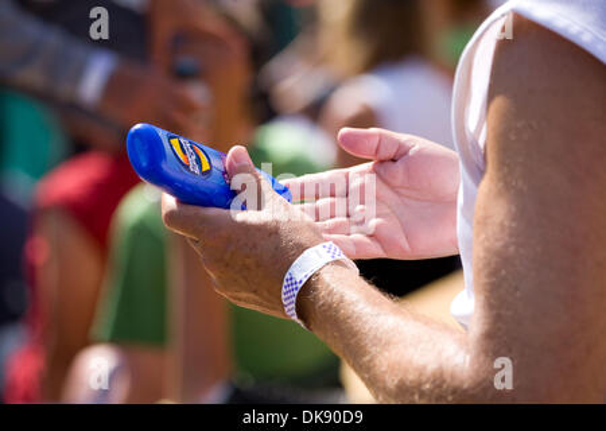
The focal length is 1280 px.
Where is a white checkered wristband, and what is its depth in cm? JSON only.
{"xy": [306, 272], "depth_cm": 111.7}
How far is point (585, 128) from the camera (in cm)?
100.4
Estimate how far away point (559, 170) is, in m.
1.005
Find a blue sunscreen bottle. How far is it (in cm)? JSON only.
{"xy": [185, 167], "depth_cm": 113.3}
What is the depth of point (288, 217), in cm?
114.5
